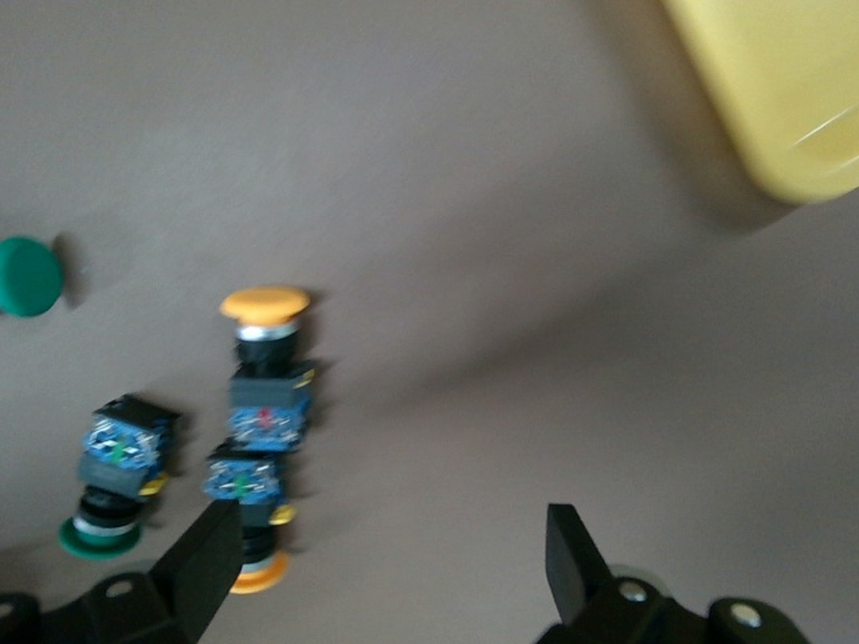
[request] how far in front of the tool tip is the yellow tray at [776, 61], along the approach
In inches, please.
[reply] ~4.1 inches
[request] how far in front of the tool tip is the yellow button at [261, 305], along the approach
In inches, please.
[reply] ~3.4 inches
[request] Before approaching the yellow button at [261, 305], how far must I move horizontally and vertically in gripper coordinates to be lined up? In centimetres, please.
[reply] left: 6.9 centimetres / up: 5.9 centimetres
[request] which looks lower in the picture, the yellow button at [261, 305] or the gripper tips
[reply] the gripper tips
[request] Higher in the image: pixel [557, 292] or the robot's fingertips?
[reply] pixel [557, 292]
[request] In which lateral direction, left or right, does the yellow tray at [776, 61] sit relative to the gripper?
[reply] right
